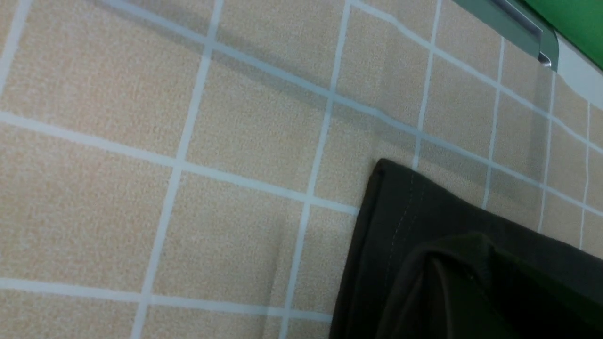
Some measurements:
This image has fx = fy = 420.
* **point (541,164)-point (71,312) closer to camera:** point (71,312)
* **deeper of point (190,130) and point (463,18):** point (463,18)
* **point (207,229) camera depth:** 13.3 centimeters
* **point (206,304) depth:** 13.1 centimeters
